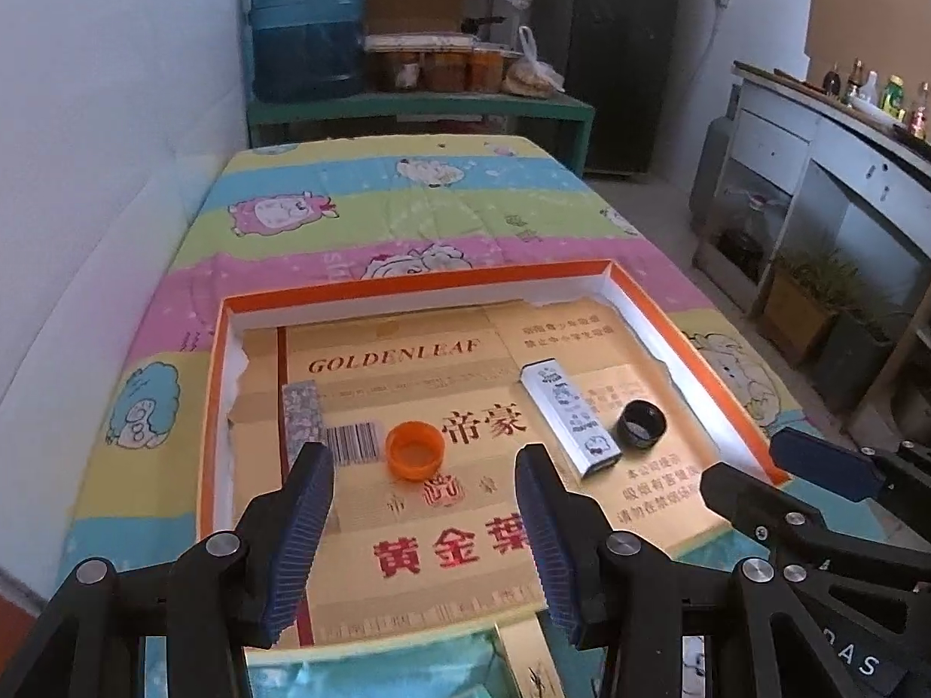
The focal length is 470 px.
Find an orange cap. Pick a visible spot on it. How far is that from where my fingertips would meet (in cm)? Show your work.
Where the fingertips would meet: at (426, 455), depth ≈ 13.1 cm
Orange cap: at (413, 444), depth ≈ 24.0 cm
Forward = object depth − fingertip depth = 24.0 − 13.1 = 10.9 cm
Right of the fingertips ≈ -0.7 cm
Down from the fingertips ≈ 2.3 cm
Total distance = √(forward² + right² + down²) = √(10.9² + (-0.7)² + 2.3²) = 11.2 cm
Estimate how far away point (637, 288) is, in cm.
32.8
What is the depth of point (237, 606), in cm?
6.4
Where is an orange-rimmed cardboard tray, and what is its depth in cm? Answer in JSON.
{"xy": [425, 560], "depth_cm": 19.8}
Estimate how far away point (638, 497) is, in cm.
22.5
